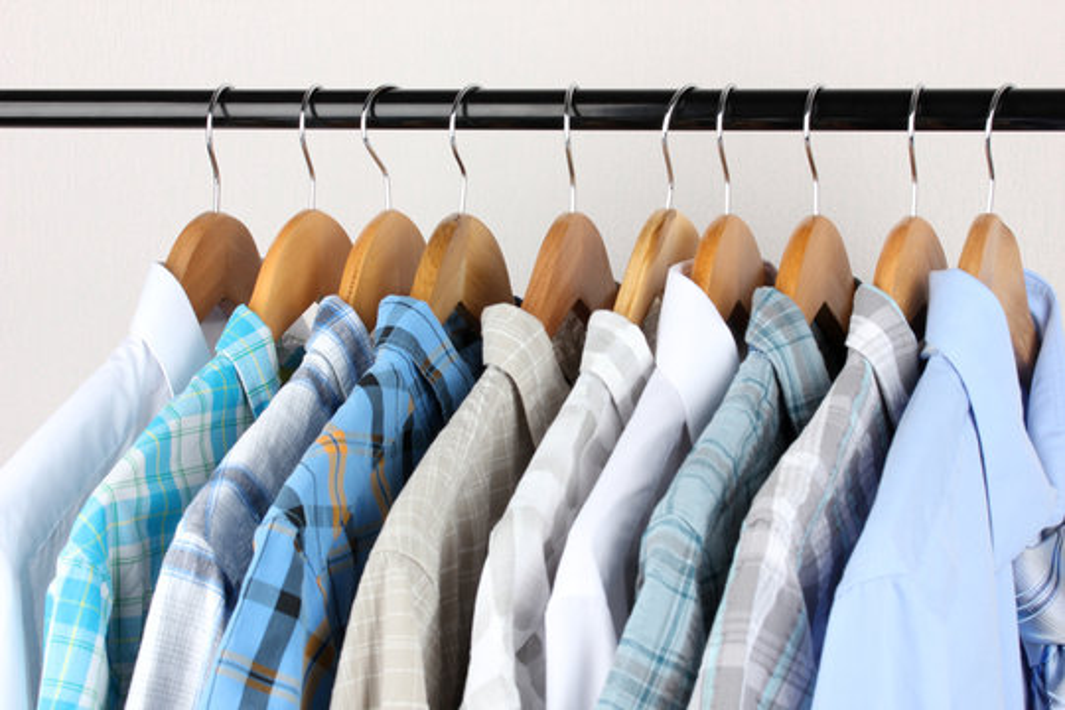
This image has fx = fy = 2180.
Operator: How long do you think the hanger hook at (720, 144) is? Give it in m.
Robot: Somewhere around 0.07 metres.
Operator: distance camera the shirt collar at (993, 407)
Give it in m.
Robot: The depth is 1.14 metres.
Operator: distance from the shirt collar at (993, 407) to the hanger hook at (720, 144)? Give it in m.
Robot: 0.22 metres
